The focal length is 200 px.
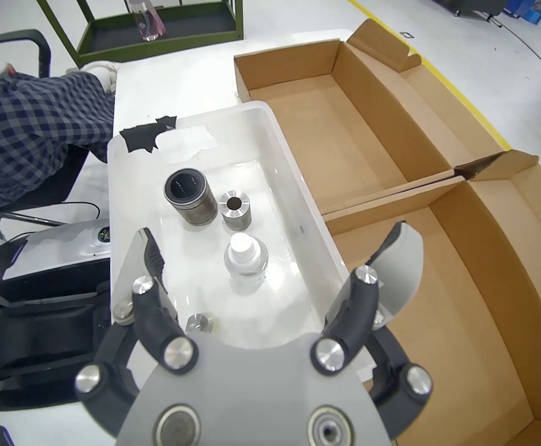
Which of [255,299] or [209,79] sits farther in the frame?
[209,79]

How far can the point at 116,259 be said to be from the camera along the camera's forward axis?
0.599ft

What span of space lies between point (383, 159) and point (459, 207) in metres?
0.129

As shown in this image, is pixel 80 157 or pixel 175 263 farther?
pixel 80 157

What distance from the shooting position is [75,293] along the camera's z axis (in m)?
0.583

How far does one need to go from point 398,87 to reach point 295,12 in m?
2.136

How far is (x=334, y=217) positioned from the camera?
0.724ft

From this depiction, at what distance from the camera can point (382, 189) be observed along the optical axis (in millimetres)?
306

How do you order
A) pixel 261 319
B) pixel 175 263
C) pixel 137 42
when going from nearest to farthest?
pixel 261 319 → pixel 175 263 → pixel 137 42

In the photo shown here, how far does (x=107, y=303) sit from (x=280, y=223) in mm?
561

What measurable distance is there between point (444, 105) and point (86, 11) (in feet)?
4.546

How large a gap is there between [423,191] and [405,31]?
2.417 meters

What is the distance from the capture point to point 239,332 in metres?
0.235

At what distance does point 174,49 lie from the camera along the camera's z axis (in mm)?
736

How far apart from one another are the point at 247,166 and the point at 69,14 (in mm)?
3100

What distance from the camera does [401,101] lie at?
29.5cm

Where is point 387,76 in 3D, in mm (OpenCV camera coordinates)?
(225, -253, 356)

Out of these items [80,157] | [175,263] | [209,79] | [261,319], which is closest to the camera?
[261,319]

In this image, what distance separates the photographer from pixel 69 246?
491 mm

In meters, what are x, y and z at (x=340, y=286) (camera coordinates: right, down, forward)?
(0.065, 0.063, 0.172)

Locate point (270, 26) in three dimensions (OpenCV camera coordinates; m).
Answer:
(0.041, -1.576, 1.630)

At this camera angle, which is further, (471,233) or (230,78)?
(230,78)

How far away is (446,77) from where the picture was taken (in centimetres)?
140.6
